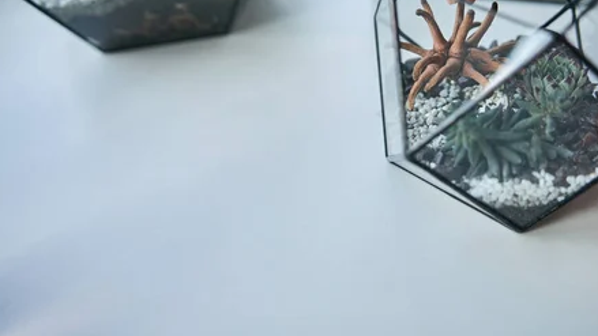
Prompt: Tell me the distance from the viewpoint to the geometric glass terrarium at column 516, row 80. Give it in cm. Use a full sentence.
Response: The camera is separated from the geometric glass terrarium at column 516, row 80 by 38.4 cm.

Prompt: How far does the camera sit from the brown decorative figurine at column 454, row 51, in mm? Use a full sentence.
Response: From where the picture was taken, the brown decorative figurine at column 454, row 51 is about 424 mm away.

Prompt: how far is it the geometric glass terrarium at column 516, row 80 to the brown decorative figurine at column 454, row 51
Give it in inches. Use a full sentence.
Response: The 3D distance between the geometric glass terrarium at column 516, row 80 and the brown decorative figurine at column 454, row 51 comes to 1.8 in.

